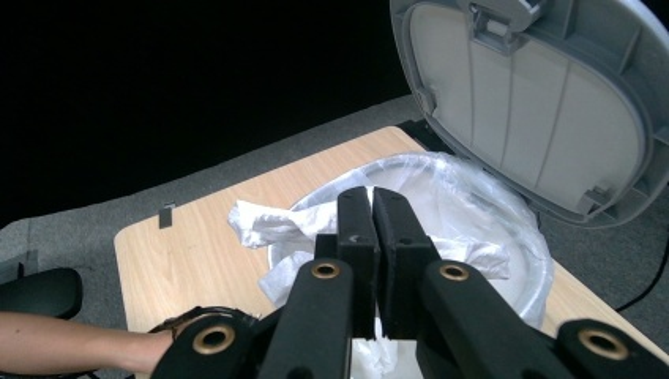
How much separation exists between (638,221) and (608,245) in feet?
0.713

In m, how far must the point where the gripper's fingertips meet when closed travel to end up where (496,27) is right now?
0.131

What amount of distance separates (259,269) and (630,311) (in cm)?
132.6

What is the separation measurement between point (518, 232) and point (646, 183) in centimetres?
11.8

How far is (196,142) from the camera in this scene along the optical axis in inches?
53.77

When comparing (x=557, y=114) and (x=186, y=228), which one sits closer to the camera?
(x=557, y=114)

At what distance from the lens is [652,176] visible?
0.547 feet

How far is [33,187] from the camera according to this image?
3.864 feet

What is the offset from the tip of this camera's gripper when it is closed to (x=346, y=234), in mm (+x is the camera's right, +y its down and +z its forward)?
(-6, 4, -31)

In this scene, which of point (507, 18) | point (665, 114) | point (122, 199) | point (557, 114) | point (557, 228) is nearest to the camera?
point (665, 114)

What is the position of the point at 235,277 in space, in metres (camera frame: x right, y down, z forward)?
(-0.151, 0.135, 0.527)

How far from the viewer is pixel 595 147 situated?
190 millimetres

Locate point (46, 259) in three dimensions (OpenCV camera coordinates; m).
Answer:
(-1.130, 0.277, 1.338)

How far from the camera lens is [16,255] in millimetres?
1352

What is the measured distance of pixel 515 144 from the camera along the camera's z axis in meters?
0.256

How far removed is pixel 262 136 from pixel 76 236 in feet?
2.867

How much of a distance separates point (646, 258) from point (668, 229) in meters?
0.213

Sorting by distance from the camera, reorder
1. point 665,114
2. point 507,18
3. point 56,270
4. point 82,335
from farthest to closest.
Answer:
point 56,270
point 82,335
point 507,18
point 665,114

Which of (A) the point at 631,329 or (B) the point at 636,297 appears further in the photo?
(B) the point at 636,297

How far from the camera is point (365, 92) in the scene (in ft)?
5.345

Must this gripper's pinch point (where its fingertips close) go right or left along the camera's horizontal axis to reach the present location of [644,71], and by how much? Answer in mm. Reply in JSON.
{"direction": "right", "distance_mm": 116}

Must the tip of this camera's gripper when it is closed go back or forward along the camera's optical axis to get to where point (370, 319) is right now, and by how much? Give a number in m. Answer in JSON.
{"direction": "back", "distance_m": 0.032}

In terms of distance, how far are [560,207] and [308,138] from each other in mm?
1406

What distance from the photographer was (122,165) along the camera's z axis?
127.5 cm

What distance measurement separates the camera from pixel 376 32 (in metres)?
1.434

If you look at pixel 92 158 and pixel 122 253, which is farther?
pixel 92 158

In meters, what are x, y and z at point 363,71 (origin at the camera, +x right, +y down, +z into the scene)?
(0.133, -0.528, 1.540)
